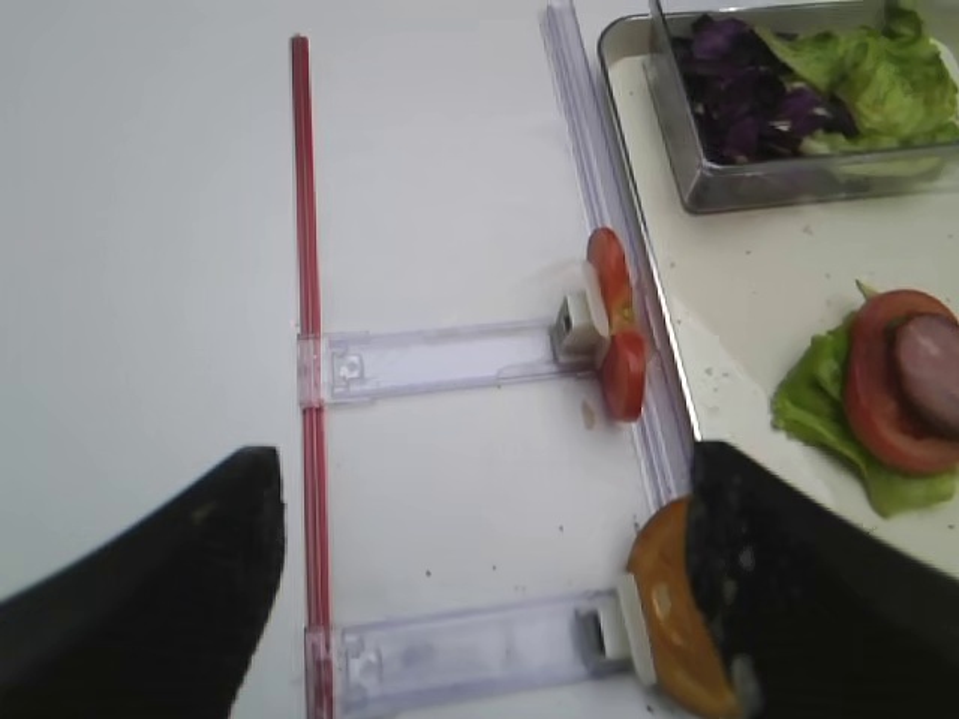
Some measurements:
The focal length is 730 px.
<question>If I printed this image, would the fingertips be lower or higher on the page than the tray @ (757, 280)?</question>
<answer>The fingertips are lower in the image.</answer>
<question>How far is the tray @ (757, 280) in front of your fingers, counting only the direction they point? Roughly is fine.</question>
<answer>Approx. 28 centimeters.</answer>
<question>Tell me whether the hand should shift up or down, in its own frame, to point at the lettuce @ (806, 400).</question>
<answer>In the tool frame, the vertical direction toward the lettuce @ (806, 400) is down.</answer>
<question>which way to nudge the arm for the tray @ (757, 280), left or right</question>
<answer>That's right.</answer>
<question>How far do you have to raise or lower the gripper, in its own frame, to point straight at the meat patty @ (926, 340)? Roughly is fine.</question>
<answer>For the arm to point straight at the meat patty @ (926, 340), its up/down shift in the gripper's frame is 6 centimeters down.</answer>
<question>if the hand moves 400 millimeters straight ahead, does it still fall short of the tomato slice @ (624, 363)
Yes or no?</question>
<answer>No.</answer>
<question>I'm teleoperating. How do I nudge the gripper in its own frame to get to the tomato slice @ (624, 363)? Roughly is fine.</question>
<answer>You'd move 7 centimeters to the right, 7 centimeters down and 20 centimeters forward.</answer>
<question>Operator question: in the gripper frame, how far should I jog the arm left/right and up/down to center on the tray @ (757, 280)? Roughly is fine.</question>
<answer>The in-plane displacement from the gripper axis to the tray @ (757, 280) amounts to 16 centimeters to the right and 6 centimeters down.</answer>
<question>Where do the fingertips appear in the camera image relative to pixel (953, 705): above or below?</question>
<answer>The fingertips appear above pixel (953, 705) in the camera image.</answer>
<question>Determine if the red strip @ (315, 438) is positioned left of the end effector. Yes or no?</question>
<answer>Yes.</answer>
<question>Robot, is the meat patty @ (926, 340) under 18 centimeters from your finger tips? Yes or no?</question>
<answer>No.</answer>
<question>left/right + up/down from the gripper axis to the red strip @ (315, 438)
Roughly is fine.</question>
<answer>To center the red strip @ (315, 438) on the tool axis, the gripper moves 8 centimeters to the left and 11 centimeters down.</answer>
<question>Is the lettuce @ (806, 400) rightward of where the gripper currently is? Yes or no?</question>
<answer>Yes.</answer>
